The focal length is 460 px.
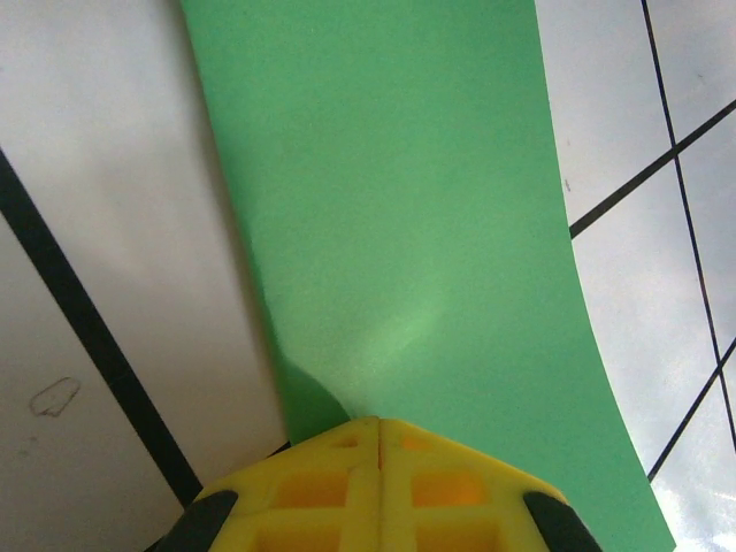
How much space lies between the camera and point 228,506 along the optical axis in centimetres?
6.1

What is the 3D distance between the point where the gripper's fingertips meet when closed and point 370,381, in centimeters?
1.3

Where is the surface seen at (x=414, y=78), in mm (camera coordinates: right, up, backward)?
(11, 45, -102)

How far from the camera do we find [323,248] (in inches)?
3.51

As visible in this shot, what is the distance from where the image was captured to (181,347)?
74mm

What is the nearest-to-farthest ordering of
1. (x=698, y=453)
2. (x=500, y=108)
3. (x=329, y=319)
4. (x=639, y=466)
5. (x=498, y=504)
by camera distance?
1. (x=498, y=504)
2. (x=329, y=319)
3. (x=500, y=108)
4. (x=639, y=466)
5. (x=698, y=453)

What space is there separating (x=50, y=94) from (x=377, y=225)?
2.33 inches

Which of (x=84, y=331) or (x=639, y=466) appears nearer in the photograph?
(x=84, y=331)

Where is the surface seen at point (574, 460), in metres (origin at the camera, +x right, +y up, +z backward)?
(0.063, -0.055, -0.137)

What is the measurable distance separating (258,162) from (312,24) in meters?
0.030

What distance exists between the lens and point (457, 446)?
0.256 feet

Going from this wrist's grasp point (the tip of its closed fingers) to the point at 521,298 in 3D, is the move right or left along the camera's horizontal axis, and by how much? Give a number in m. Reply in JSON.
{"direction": "right", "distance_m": 0.041}

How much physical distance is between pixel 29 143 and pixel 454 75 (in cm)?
8.7

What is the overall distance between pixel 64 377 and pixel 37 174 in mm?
29

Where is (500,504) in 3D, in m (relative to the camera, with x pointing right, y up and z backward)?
(0.018, -0.031, -0.061)

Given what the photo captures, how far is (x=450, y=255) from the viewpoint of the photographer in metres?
0.108

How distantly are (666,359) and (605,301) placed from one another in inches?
1.99

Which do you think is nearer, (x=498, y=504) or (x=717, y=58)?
(x=498, y=504)

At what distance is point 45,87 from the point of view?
0.210 ft

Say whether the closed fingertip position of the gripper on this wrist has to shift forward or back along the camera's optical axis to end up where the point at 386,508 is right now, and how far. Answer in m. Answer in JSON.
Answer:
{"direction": "back", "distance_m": 0.033}

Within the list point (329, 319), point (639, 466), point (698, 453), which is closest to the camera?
point (329, 319)

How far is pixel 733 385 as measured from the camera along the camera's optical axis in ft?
0.693

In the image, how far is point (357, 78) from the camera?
93 mm

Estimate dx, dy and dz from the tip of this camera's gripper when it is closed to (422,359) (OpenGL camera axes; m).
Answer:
(0.011, 0.016, -0.010)

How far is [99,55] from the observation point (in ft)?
0.222

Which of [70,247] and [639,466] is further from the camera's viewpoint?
[639,466]

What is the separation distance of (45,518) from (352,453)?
0.148 ft
